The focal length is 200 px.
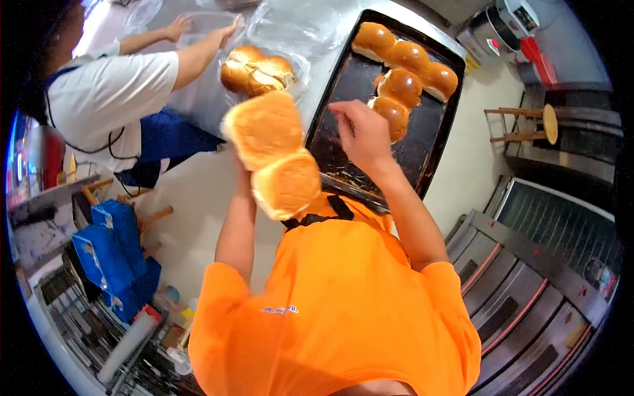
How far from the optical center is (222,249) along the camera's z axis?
42.4 centimetres

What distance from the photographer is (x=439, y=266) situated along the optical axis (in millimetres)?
347

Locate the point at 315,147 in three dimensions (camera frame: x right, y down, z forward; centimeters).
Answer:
(-1.2, -14.2, 60.1)

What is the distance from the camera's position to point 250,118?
285mm

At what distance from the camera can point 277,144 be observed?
0.328 m

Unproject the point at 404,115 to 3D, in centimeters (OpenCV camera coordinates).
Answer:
(23.6, -21.7, 49.9)

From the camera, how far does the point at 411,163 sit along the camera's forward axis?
1.952 ft

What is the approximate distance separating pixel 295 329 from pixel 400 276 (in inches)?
8.33

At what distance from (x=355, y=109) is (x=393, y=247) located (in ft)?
1.012

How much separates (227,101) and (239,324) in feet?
1.966

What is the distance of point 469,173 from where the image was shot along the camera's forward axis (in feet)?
6.875

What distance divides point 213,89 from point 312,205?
0.585m

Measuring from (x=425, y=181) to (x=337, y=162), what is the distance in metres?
0.294

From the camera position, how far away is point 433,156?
57.2 centimetres

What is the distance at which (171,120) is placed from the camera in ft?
1.955

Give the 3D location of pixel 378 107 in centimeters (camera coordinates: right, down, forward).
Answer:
(16.3, -23.8, 50.9)

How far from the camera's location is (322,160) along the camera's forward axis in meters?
0.615
